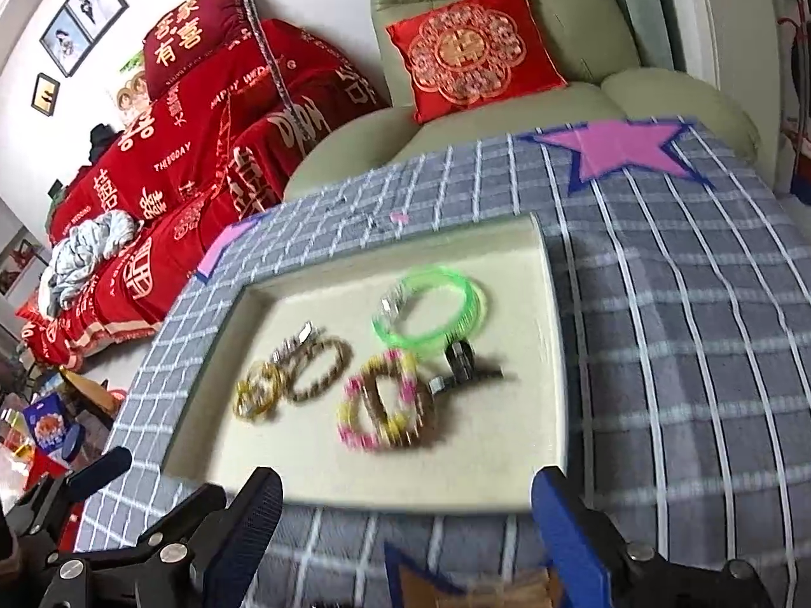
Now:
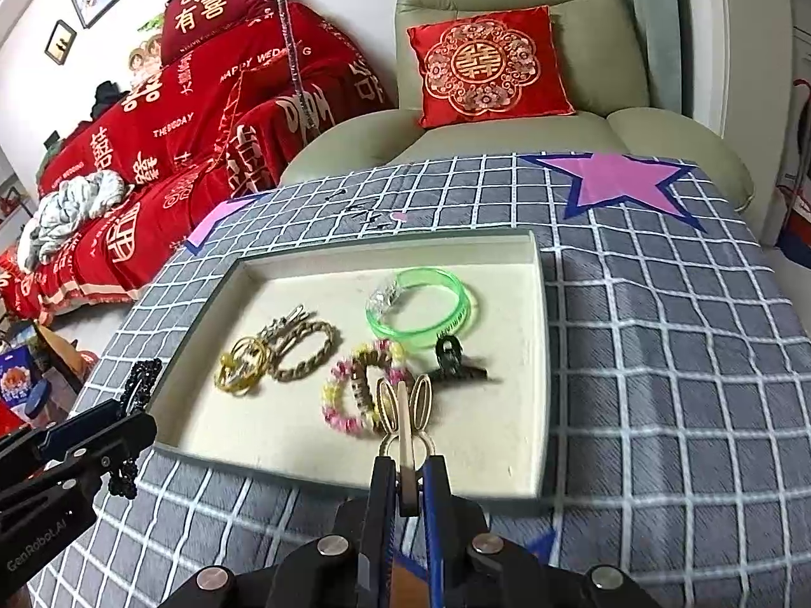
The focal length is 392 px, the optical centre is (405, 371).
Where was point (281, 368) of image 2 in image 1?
[295, 390]
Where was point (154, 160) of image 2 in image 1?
[159, 194]
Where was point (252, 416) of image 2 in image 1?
[272, 442]
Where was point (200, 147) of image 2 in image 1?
[202, 175]
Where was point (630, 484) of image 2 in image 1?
[663, 476]
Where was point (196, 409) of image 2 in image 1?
[218, 441]
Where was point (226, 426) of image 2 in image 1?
[247, 455]
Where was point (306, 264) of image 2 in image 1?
[312, 279]
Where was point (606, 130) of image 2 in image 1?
[601, 97]
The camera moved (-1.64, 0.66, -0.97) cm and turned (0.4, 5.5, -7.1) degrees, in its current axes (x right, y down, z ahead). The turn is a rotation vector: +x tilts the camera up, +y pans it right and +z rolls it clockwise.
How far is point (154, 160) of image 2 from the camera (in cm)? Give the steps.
Same point in image 1: (159, 194)
Lens distortion: too large to triangulate
Depth ≈ 142.8 cm
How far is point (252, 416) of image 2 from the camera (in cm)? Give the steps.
Same point in image 1: (272, 442)
Lens distortion: too large to triangulate
Depth ≈ 27.4 cm
